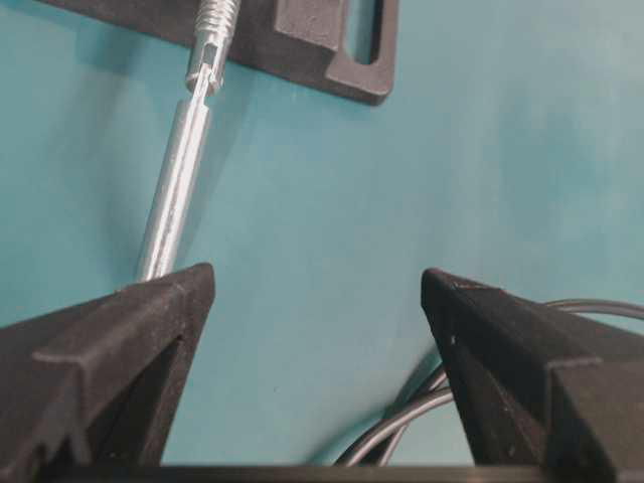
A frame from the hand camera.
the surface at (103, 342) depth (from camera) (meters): 0.100
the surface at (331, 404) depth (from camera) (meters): 0.223
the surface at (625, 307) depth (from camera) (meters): 0.268
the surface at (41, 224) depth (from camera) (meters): 0.208
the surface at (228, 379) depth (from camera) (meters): 0.213
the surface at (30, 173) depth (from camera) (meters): 0.212
